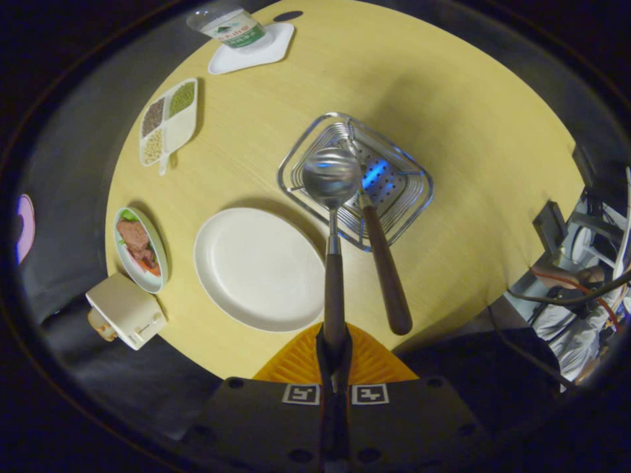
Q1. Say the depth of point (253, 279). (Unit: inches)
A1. I'd say 12.0 inches.

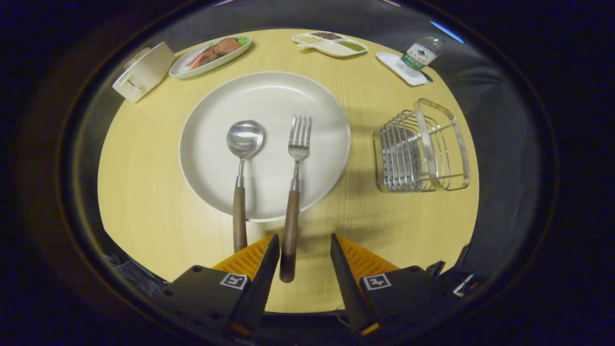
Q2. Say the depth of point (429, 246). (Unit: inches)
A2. I'd say 7.1 inches.

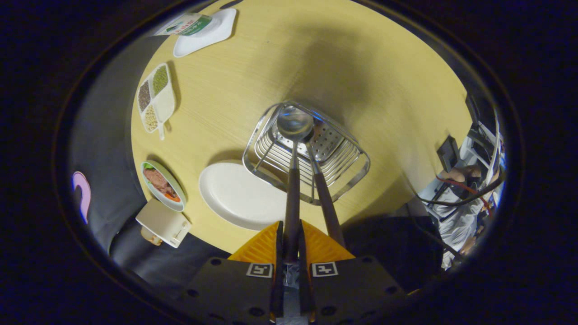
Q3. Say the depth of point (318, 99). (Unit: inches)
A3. I'd say 7.3 inches.

